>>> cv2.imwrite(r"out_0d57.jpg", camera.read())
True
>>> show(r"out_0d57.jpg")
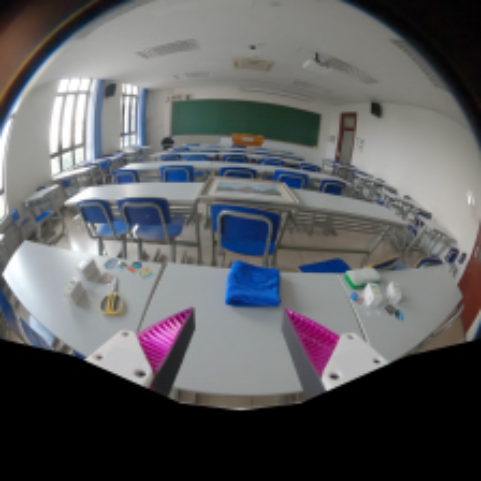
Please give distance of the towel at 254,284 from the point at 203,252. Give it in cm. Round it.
148 cm
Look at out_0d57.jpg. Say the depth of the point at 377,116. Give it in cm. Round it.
310 cm
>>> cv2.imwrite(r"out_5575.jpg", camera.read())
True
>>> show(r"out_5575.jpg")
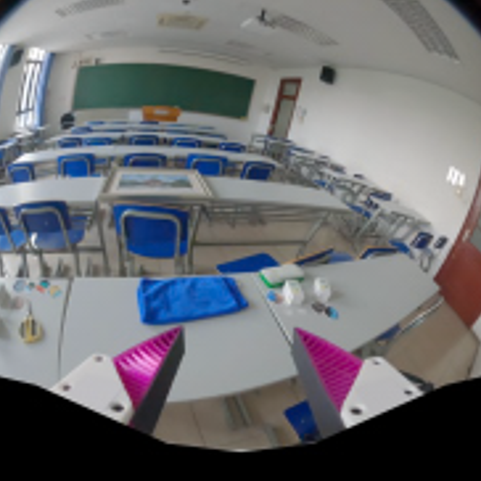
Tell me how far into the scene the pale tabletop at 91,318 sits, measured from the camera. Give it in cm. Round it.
48 cm
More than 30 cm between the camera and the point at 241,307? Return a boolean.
True
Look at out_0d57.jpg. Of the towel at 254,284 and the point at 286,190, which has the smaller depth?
The towel at 254,284
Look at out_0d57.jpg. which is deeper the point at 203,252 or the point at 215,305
The point at 203,252
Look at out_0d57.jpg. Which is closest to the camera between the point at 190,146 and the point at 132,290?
The point at 132,290
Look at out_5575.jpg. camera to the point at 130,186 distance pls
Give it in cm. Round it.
118 cm
